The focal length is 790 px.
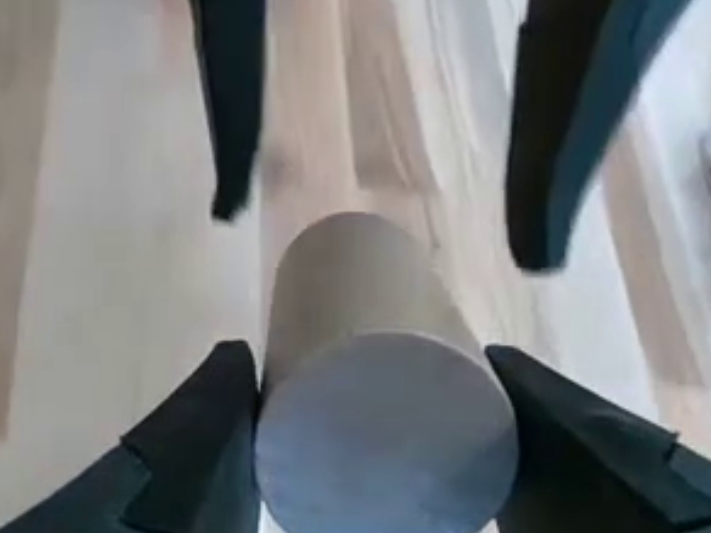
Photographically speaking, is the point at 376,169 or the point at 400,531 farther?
the point at 376,169

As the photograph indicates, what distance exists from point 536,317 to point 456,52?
14.6 cm

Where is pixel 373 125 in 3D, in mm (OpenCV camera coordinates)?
(8, -65, 365)

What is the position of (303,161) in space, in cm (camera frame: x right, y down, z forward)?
(-2.3, -4.6, 34.1)

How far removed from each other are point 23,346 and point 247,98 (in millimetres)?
175

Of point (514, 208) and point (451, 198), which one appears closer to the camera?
point (514, 208)

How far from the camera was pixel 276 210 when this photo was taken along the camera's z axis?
12.78 inches

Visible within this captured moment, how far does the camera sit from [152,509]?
6.2 centimetres

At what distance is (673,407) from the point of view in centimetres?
35.6

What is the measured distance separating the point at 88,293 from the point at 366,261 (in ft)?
0.636

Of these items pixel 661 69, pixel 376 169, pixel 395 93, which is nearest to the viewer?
pixel 376 169

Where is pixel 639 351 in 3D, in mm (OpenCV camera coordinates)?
(126, 38, 363)

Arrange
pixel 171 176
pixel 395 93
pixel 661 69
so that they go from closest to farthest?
pixel 171 176 → pixel 395 93 → pixel 661 69

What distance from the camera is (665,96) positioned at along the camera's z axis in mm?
454

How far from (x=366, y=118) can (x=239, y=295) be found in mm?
113

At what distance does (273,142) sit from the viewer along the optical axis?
0.339 meters

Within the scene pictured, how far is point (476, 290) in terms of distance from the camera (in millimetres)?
344

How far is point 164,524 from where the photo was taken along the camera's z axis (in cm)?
6.0

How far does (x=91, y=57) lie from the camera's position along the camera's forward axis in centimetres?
32.3

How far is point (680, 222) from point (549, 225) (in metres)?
0.302

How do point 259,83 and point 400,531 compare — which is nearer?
point 400,531

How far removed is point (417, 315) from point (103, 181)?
236mm

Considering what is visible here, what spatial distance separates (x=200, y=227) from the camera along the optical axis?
30.8 cm
